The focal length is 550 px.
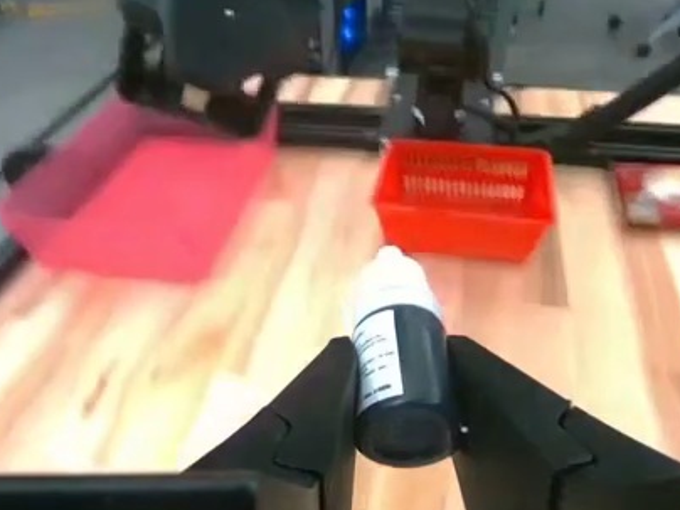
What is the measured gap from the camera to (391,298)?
108mm

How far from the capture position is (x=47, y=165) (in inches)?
21.31

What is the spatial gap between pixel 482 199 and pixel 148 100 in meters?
0.400

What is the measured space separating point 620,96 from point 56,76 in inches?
132.91

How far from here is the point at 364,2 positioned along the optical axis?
2.839m

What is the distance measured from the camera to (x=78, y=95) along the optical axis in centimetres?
297.8

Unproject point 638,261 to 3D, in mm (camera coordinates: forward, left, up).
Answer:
(484, -271, -6)

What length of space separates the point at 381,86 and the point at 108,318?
1.606 ft

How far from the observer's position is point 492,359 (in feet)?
0.304

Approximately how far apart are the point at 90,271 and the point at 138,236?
8.7 cm

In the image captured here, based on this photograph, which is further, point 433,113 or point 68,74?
point 68,74

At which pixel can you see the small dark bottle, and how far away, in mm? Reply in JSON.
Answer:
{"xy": [403, 377], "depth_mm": 92}

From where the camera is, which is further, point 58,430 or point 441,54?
point 441,54

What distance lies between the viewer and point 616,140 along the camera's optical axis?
610mm

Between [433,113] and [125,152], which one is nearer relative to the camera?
[433,113]

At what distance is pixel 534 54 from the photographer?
2988mm

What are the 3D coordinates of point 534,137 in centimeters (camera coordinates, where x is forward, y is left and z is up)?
(60.6, -21.8, 13.2)

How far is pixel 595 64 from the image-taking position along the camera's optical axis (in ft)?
9.375
